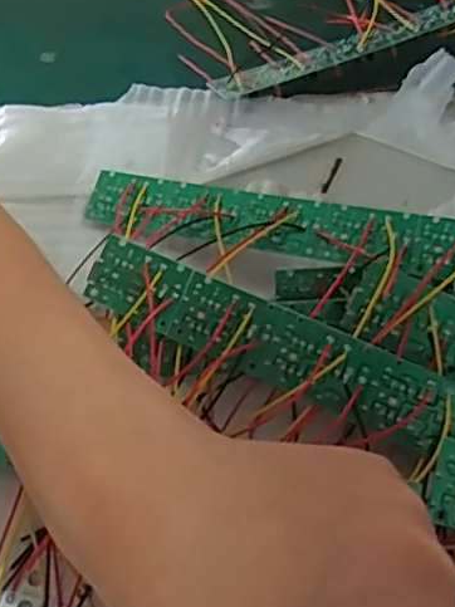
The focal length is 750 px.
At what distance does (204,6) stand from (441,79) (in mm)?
160

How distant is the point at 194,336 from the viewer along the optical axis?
0.272 meters

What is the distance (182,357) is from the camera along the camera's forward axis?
0.274 meters

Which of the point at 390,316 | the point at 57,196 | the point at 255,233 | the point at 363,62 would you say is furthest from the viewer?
the point at 363,62

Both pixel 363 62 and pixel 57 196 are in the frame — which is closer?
pixel 57 196

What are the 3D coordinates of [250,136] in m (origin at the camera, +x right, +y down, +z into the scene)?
(0.011, -0.083, 0.369)

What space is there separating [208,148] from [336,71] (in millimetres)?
89

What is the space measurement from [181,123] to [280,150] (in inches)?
2.13

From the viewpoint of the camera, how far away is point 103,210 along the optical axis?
332 mm

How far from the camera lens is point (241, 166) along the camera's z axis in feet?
1.179

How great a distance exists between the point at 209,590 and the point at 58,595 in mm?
85

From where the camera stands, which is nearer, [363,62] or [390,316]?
[390,316]

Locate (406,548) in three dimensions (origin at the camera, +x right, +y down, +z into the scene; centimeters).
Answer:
(3.9, 5.3, 17.7)

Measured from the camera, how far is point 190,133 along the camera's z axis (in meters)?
0.375

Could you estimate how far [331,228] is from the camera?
30.4 cm

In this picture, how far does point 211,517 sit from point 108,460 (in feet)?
0.101

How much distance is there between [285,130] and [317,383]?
0.519 feet

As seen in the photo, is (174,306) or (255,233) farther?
(255,233)

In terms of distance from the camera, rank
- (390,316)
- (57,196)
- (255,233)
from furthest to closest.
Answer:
1. (57,196)
2. (255,233)
3. (390,316)

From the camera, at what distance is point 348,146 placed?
1.211 feet

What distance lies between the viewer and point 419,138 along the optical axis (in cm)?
36.7

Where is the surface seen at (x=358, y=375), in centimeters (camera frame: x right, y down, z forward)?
(4.3, 2.3, 26.2)

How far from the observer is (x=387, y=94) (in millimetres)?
387
